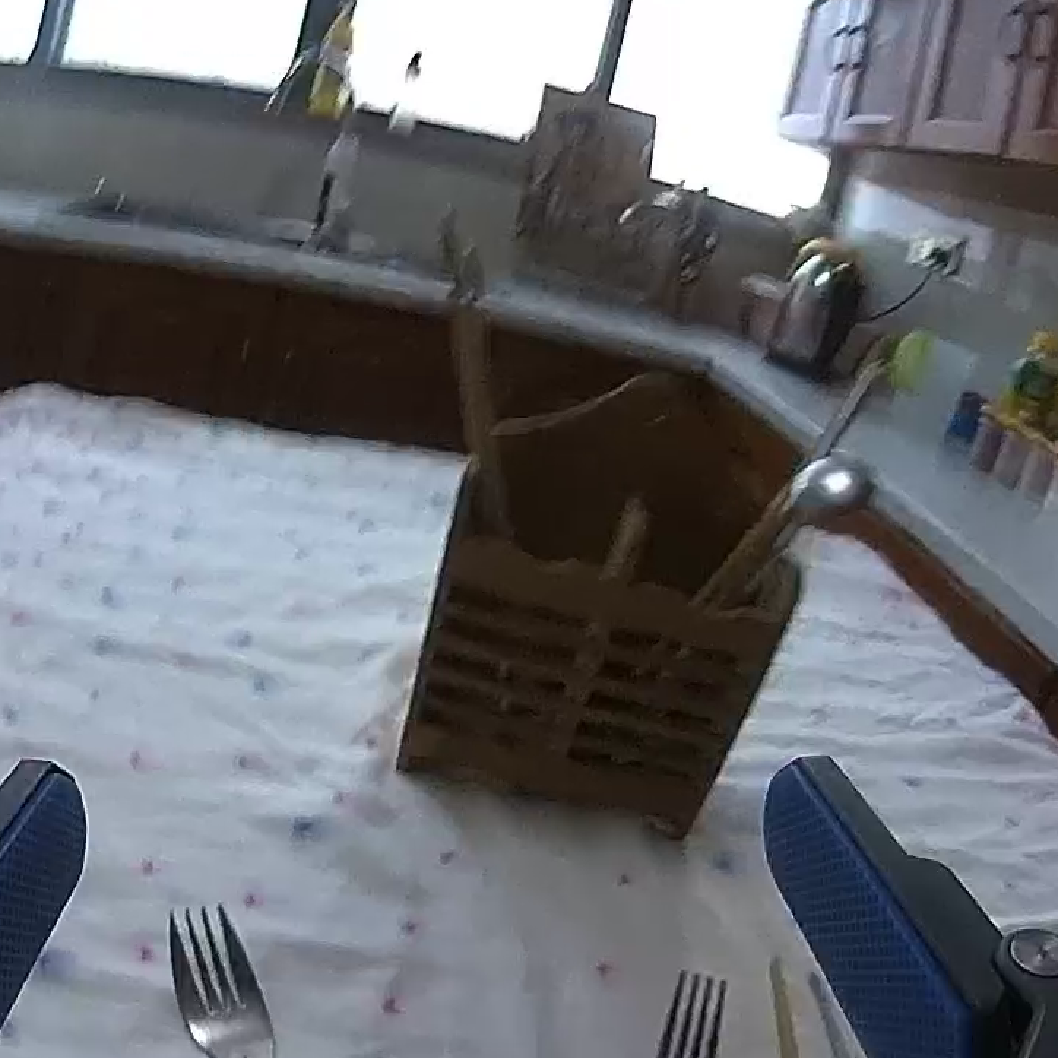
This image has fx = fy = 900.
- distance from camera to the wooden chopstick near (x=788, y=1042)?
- Approx. 10.9 in.
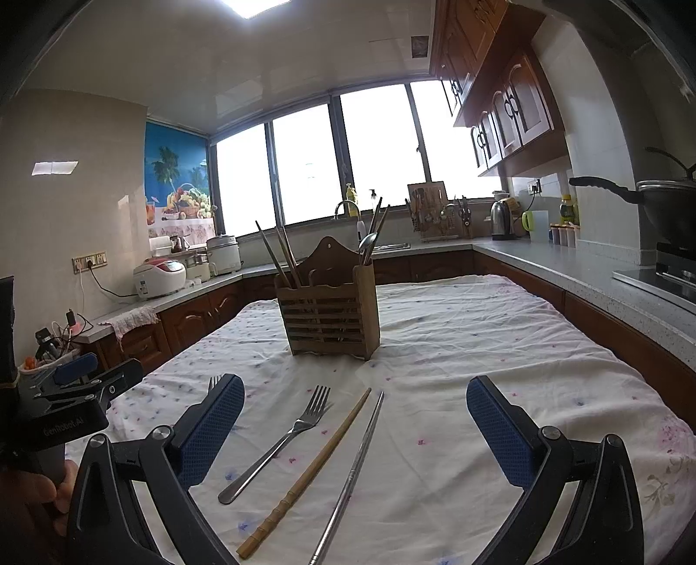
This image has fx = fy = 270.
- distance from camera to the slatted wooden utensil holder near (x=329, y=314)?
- Approx. 15.5 in.
